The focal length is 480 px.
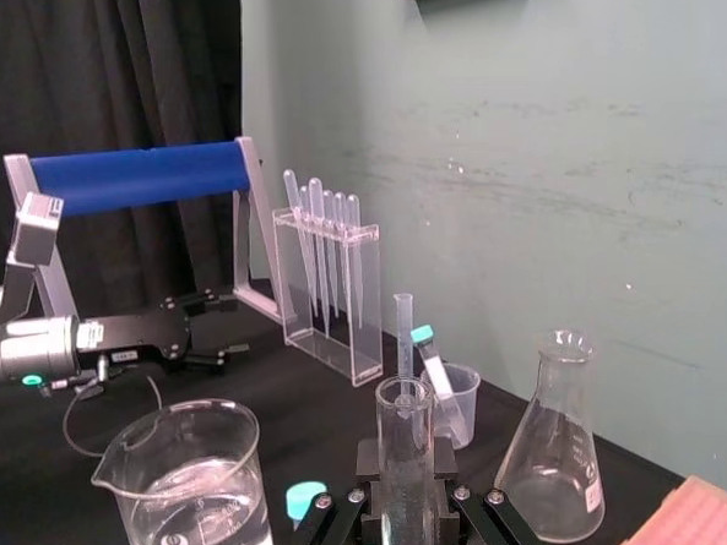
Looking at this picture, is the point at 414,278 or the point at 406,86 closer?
the point at 406,86

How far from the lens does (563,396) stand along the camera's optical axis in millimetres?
339

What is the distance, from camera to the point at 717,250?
0.575 m

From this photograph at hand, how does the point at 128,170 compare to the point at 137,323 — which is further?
the point at 128,170

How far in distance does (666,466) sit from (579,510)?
45.5cm

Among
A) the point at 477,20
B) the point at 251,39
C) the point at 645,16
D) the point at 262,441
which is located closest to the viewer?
the point at 262,441

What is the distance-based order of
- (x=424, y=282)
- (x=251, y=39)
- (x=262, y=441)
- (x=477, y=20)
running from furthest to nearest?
(x=251, y=39)
(x=424, y=282)
(x=477, y=20)
(x=262, y=441)

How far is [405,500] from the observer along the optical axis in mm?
146

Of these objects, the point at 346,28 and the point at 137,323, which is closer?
the point at 137,323

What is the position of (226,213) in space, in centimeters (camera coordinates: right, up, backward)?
(-28.5, 12.2, -101.2)

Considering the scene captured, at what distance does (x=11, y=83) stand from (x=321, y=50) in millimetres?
666

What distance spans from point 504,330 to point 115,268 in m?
0.894

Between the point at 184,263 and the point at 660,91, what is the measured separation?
0.992 metres

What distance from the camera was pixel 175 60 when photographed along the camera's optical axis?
897mm

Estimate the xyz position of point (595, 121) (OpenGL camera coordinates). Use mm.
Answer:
(320, 209, -660)

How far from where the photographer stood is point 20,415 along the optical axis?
55.0 cm

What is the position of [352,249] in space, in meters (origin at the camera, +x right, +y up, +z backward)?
(-0.012, 0.025, -0.530)

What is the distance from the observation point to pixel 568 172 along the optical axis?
709 mm

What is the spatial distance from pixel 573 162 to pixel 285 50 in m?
0.852

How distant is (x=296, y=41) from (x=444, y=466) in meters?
1.235

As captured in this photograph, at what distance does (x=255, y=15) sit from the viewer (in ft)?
4.354

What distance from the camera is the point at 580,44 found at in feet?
2.139

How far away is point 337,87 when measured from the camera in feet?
3.627
